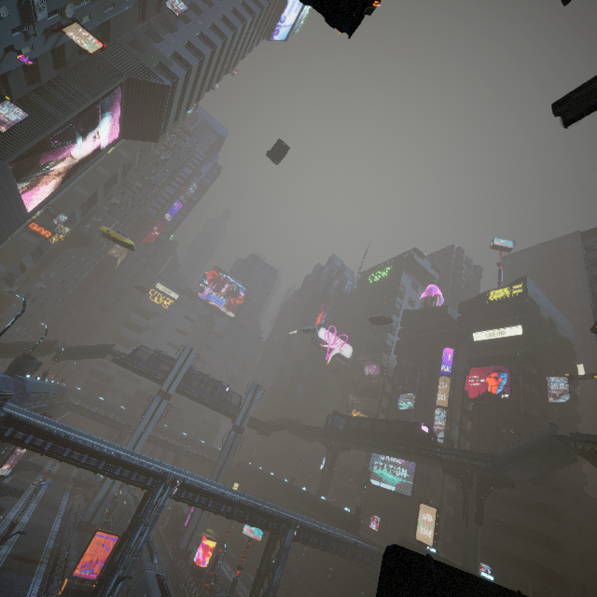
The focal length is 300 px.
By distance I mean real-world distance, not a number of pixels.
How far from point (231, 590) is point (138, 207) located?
77.3 meters

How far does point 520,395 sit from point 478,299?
21.0m

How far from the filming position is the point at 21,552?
2958 cm

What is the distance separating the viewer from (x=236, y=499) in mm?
27969

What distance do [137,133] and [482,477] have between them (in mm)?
58489

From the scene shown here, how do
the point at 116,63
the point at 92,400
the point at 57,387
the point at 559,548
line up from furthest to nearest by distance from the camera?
the point at 92,400 → the point at 57,387 → the point at 559,548 → the point at 116,63

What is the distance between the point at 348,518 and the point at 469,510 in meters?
16.3

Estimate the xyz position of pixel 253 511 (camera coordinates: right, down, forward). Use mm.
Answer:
(-4324, 20373, 28531)

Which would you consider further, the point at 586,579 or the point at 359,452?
the point at 359,452

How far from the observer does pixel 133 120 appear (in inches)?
1407

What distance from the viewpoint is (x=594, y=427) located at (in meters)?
67.4

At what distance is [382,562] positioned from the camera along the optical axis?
721cm

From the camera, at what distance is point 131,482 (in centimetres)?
2441

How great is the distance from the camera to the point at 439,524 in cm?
4169

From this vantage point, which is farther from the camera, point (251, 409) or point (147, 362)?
point (251, 409)

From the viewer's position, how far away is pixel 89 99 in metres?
27.8

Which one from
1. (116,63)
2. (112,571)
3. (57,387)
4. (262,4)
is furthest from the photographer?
(262,4)

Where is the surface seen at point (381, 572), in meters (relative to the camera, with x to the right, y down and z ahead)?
(1.99, 6.52, 7.11)

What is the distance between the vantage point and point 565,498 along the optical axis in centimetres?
3612

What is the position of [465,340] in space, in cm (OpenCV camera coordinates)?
(3038, 774, 5447)

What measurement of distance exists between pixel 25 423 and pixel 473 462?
41.6 meters

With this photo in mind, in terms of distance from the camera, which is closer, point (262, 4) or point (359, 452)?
point (262, 4)

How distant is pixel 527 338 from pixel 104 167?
79.5 meters
